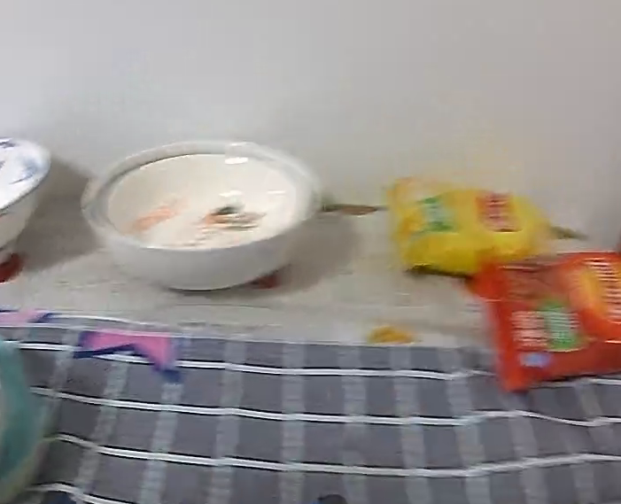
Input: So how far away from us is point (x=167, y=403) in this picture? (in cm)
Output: approx. 35 centimetres
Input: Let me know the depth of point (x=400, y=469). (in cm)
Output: approx. 33 centimetres
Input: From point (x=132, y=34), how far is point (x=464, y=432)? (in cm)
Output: approx. 45 centimetres
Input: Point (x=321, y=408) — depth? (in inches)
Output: approx. 14 inches
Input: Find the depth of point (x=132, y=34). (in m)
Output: approx. 0.49 metres
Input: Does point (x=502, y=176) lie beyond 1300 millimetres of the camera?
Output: no
